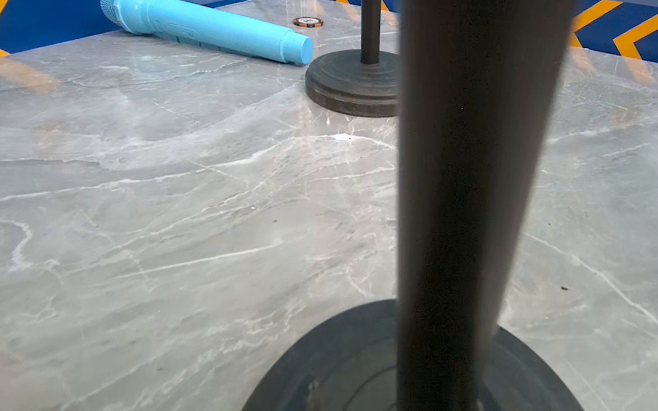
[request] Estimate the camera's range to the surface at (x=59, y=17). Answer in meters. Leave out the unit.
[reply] 0.453
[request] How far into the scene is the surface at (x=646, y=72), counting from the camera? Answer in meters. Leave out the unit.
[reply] 0.387
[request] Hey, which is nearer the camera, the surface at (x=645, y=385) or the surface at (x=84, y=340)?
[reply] surface at (x=645, y=385)
